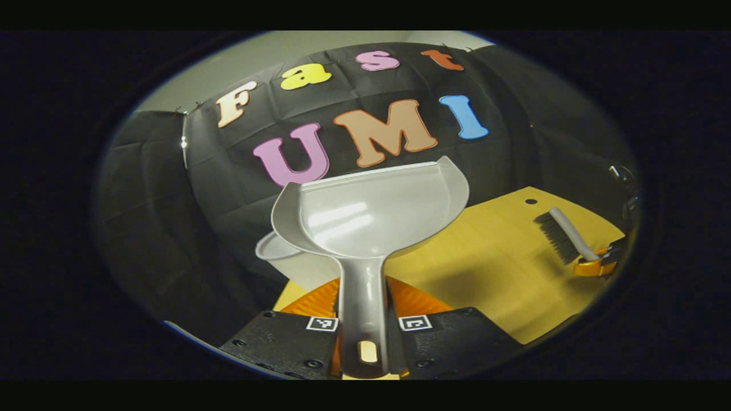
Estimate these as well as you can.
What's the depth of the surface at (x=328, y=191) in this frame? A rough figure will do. 20 centimetres
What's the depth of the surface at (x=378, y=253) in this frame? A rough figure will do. 15 centimetres
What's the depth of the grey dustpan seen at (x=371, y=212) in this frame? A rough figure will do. 18 centimetres
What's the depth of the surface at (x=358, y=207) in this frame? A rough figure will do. 19 centimetres
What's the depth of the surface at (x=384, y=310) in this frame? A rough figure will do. 8 centimetres
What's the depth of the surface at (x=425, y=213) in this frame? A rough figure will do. 17 centimetres
